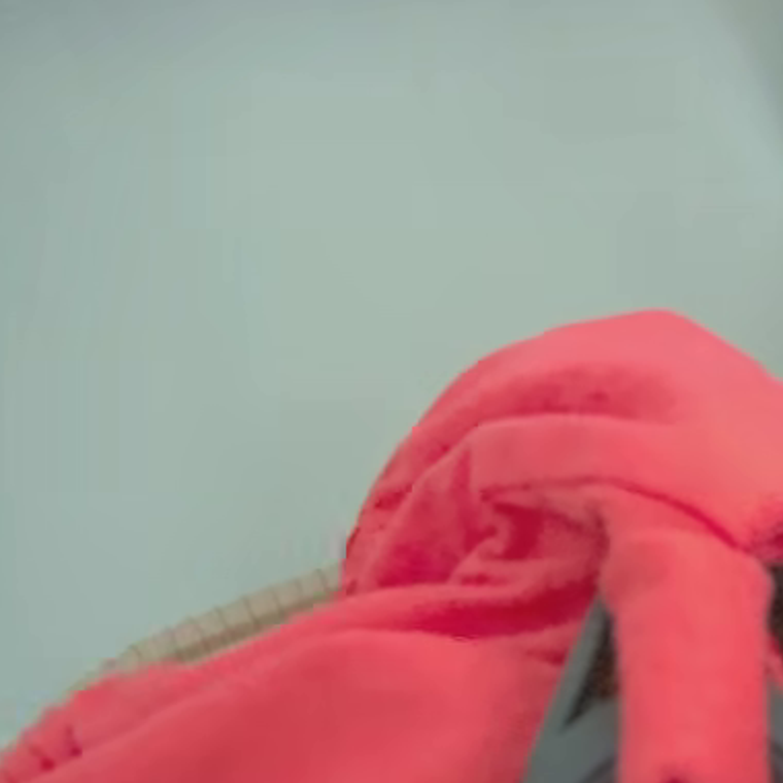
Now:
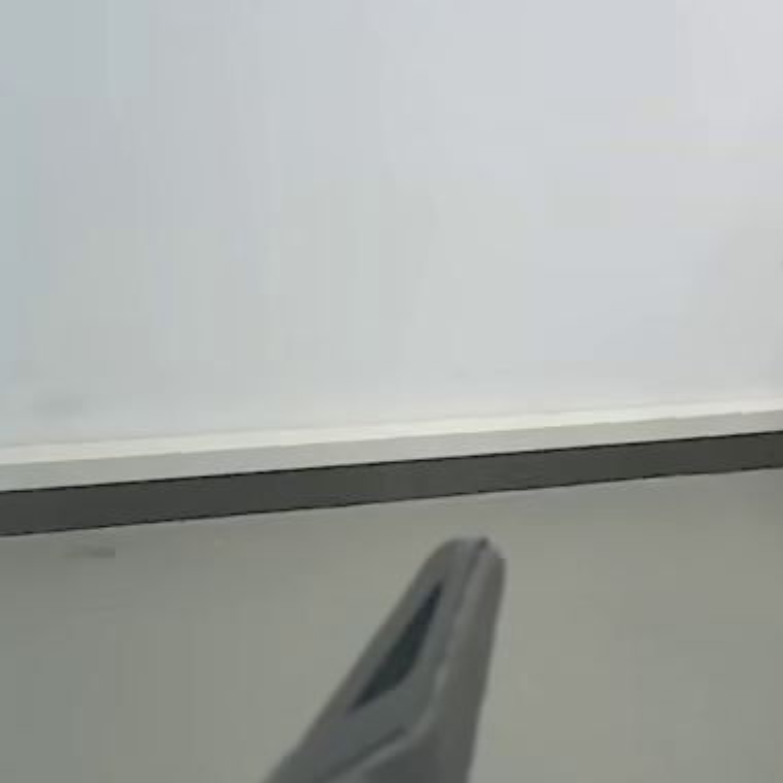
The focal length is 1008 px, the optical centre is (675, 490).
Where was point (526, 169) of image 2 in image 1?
out of view
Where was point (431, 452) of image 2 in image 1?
out of view
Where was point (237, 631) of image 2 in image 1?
[15, 124]
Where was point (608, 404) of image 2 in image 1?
out of view
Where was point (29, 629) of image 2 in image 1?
out of view
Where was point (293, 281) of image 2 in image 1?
out of view
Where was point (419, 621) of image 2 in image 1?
on the gripper
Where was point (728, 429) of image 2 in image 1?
out of view
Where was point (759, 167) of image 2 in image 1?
out of view
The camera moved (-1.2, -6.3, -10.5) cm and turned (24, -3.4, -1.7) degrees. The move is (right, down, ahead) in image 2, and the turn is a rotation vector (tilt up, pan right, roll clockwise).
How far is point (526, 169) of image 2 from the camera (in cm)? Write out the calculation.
Match in image 1: out of view, so can't triangulate
Depth by eye ≈ 60.9 cm
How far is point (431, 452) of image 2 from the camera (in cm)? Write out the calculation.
Match in image 1: out of view, so can't triangulate
Depth by eye ≈ 72.0 cm
